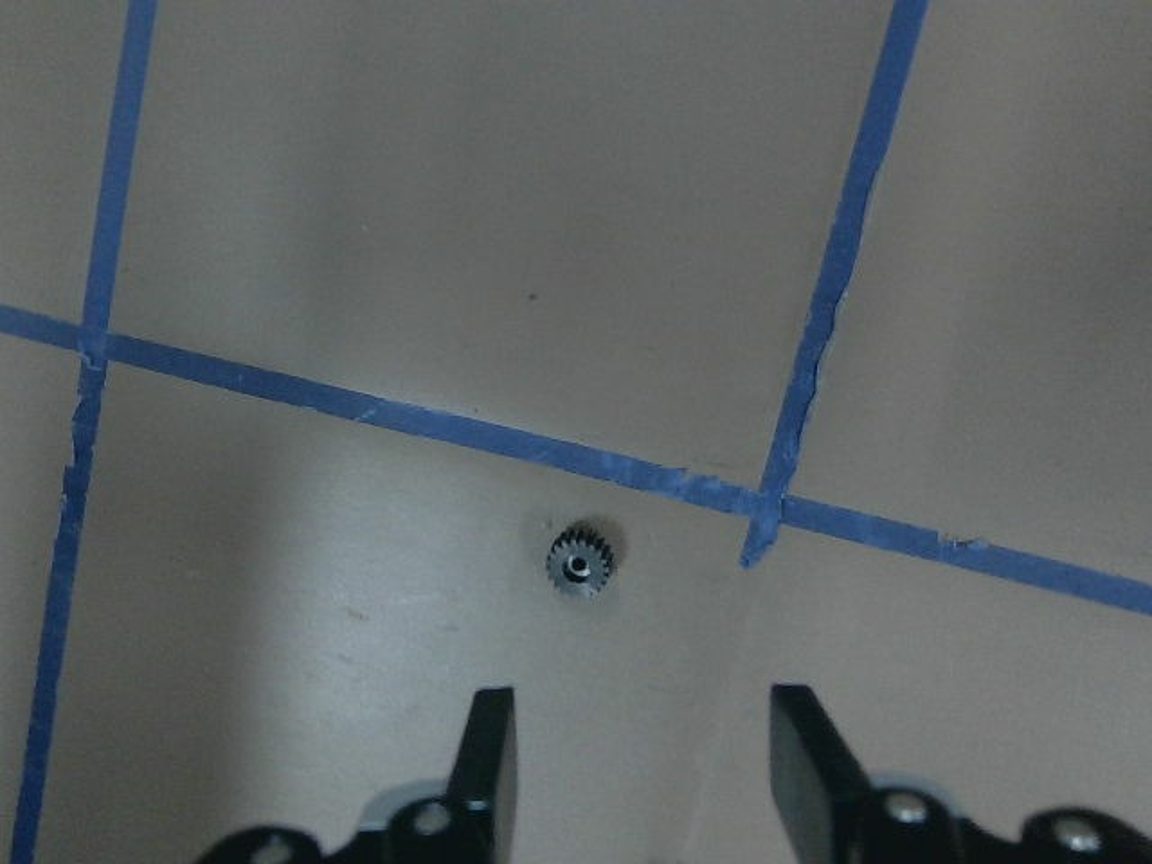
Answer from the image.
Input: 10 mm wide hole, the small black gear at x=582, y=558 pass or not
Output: No.
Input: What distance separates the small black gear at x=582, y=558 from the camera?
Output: 28.2 cm.
